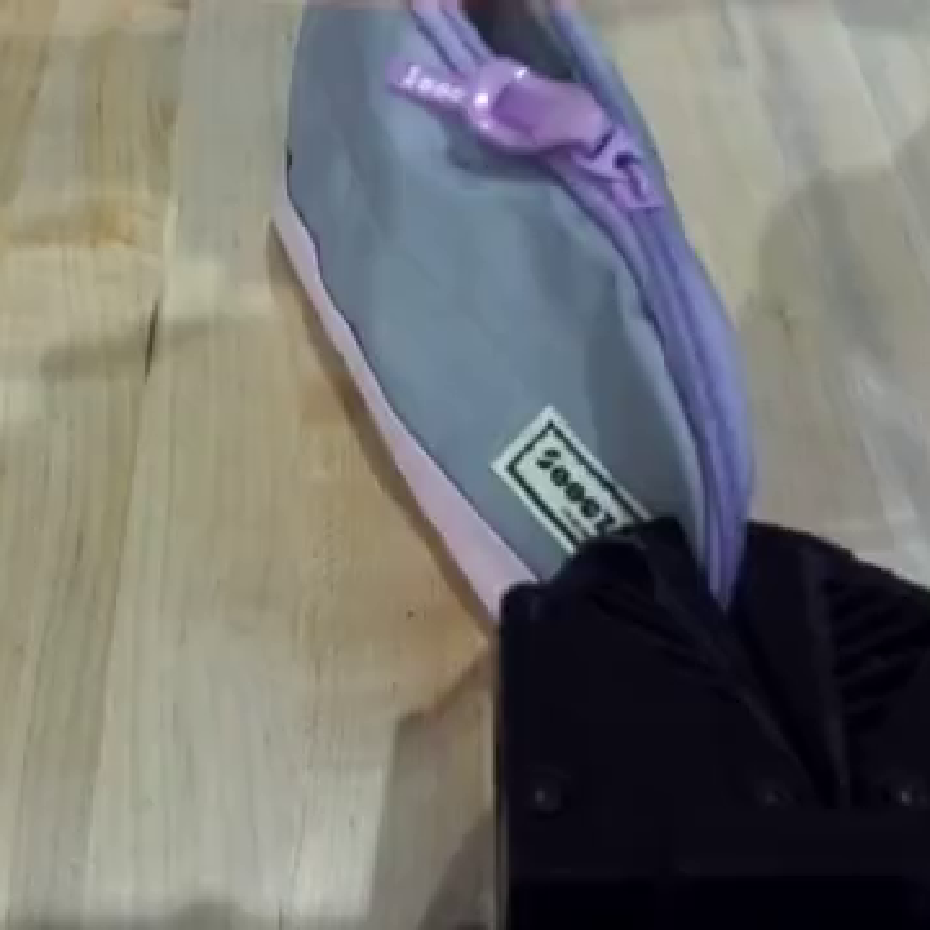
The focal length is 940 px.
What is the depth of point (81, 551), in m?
0.246
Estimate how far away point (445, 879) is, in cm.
22.3
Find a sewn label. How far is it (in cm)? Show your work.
Pixel: (564, 484)
Edges: (535, 518), (598, 460)
Size in the image = √((598 − 535)² + (518 − 460)²) = 86 px
Physical size ≈ 1.9 cm
Distance from the camera = focal length × physical size / size in the image = 940 × 1.9 / 86 = 20.8 cm
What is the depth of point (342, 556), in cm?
25.8
